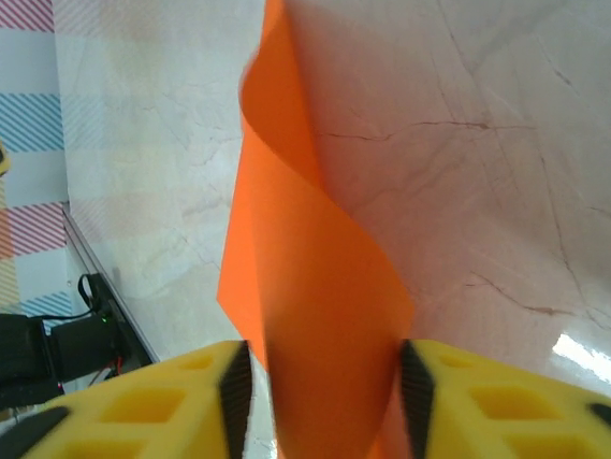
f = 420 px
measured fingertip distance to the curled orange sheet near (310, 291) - 16 millimetres
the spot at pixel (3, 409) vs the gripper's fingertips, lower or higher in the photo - lower
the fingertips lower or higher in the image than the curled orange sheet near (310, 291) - lower
